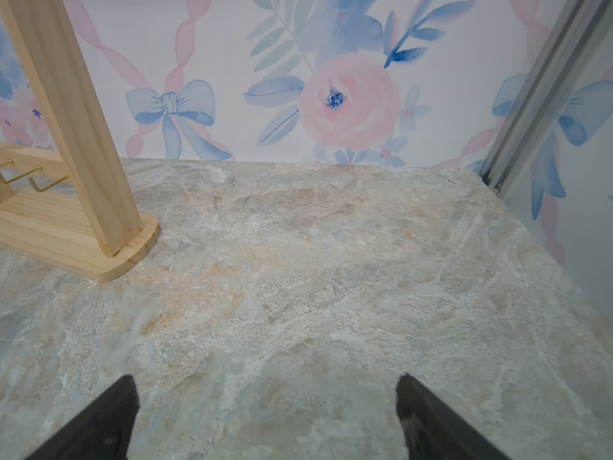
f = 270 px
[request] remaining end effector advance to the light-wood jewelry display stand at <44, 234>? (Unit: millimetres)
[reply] 202 millimetres
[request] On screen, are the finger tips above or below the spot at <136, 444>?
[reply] above
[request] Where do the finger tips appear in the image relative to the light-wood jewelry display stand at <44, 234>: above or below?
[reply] below
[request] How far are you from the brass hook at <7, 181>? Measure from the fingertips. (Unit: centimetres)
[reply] 43.6 centimetres
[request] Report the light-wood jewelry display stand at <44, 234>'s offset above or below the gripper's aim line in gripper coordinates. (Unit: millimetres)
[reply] down: 42 millimetres
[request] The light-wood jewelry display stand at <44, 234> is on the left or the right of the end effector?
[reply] left
